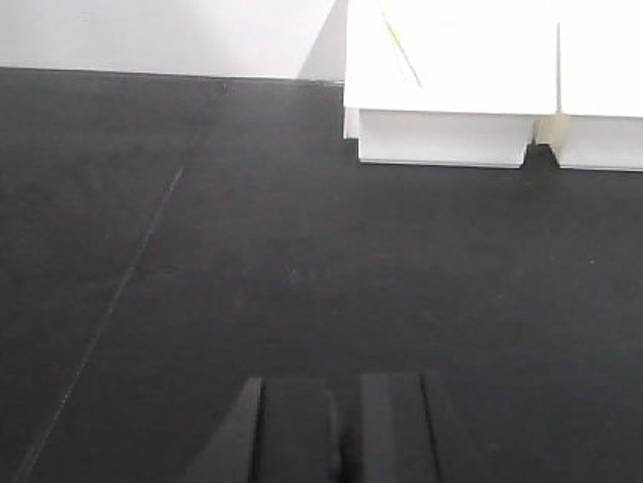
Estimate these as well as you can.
real distance the spot at pixel 497,186 to the spot at pixel 342,14 = 11 inches.
the spot at pixel 497,186-to-spot at pixel 145,93 depth gap = 7 inches.
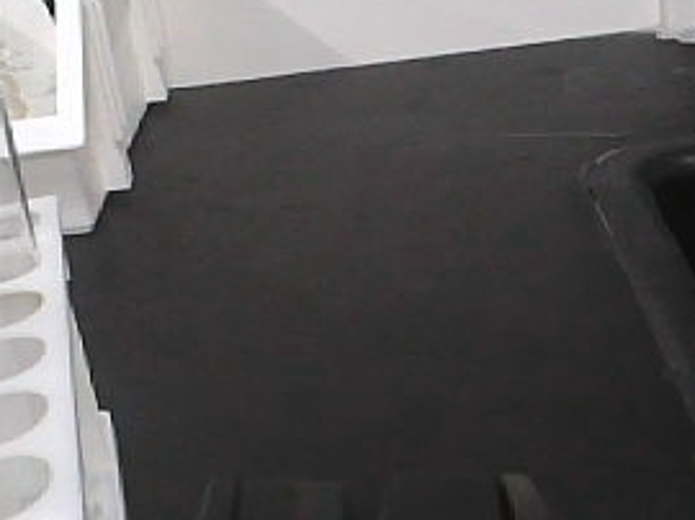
real distance the spot at pixel 142,166 to the spot at pixel 683,387 = 14 inches.
the spot at pixel 665,446-to-spot at pixel 482,148 depth gap = 10 inches.
